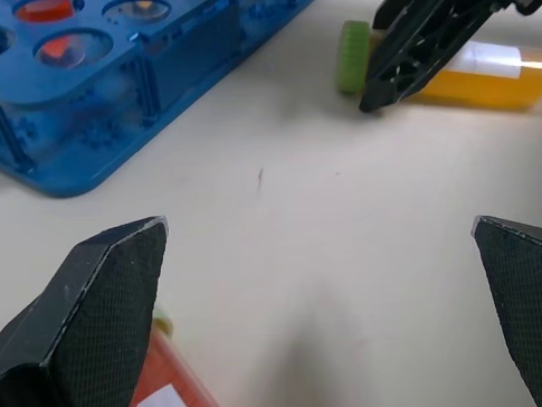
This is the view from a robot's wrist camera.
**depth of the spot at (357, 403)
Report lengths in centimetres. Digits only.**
12.4

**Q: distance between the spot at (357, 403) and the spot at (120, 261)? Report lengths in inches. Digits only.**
3.3

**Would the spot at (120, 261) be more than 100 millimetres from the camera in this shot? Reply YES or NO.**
NO

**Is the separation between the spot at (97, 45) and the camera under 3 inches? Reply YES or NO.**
NO

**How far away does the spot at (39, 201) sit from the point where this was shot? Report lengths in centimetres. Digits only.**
17.3

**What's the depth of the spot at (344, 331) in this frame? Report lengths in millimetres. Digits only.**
139

